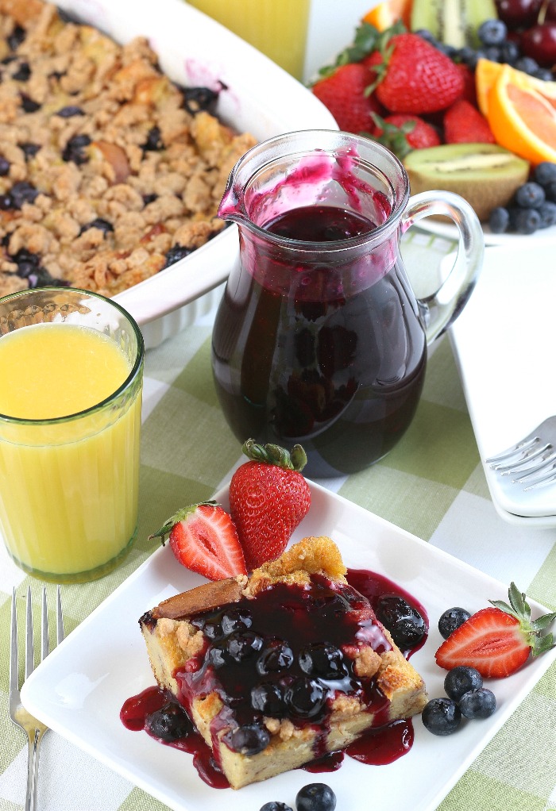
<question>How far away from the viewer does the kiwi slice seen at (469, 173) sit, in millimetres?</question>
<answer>680 millimetres</answer>
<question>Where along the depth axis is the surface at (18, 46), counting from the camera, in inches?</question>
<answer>30.3 inches</answer>
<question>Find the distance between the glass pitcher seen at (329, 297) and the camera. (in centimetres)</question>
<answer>50.7 centimetres</answer>
